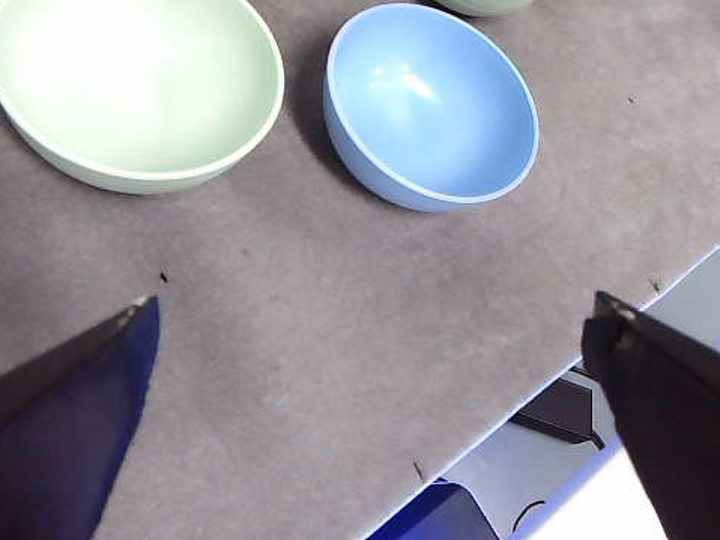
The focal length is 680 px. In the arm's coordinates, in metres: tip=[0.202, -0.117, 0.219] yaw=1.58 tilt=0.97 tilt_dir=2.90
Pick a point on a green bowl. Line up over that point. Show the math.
Green bowl: at (134, 69)
Where the gripper would land: (209, 489)
Offset right in the image ~ -0.070 m
Offset up in the image ~ 0.209 m
Image right, in the arm's axes = (cos(yaw), sin(yaw)) = (cos(1.58), sin(1.58)) = (-0.009, 1.000)
Image up, in the arm's axes = (-sin(yaw), cos(yaw)) = (-1.000, -0.009)
Move = offset right * image right + offset up * image up = -0.070 * (-0.009, 1.000) + 0.209 * (-1.000, -0.009) = (-0.208, -0.072) m
New position = tip + move = (0.202, -0.117) + (-0.208, -0.072) = (-0.006, -0.189) m
Length of the move = sqrt((-0.208)**2 + (-0.072)**2) = 0.220 m
Lined up to begin with (within 0.02 m)? 0.220 >= 0.02, so no
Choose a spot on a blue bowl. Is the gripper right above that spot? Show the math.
Blue bowl: at (429, 107)
Where the gripper would land: (209, 489)
Offset right in the image ~ 0.111 m
Offset up in the image ~ 0.235 m
Image right, in the arm's axes = (cos(yaw), sin(yaw)) = (cos(1.58), sin(1.58)) = (-0.009, 1.000)
Image up, in the arm's axes = (-sin(yaw), cos(yaw)) = (-1.000, -0.009)
Move = offset right * image right + offset up * image up = 0.111 * (-0.009, 1.000) + 0.235 * (-1.000, -0.009) = (-0.236, 0.109) m
New position = tip + move = (0.202, -0.117) + (-0.236, 0.109) = (-0.034, -0.008) m
Length of the move = sqrt((-0.236)**2 + 0.109**2) = 0.260 m
Lined up (within 0.02 m)? 0.260 >= 0.02, so no
